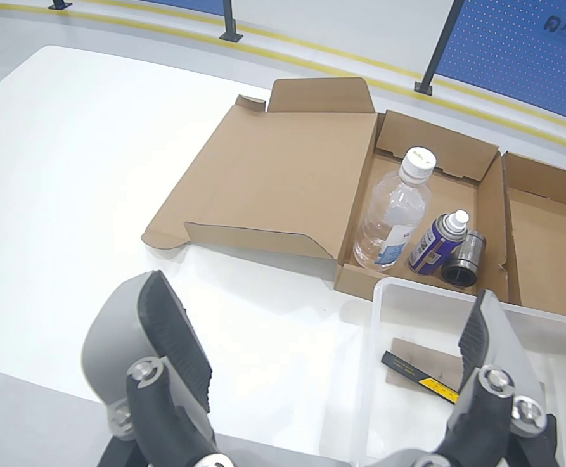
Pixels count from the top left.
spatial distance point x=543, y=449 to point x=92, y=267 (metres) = 0.48
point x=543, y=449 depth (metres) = 0.06
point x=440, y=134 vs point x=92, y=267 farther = point x=440, y=134
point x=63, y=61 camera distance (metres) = 0.69
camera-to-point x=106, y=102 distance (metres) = 0.61
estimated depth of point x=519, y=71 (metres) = 1.96
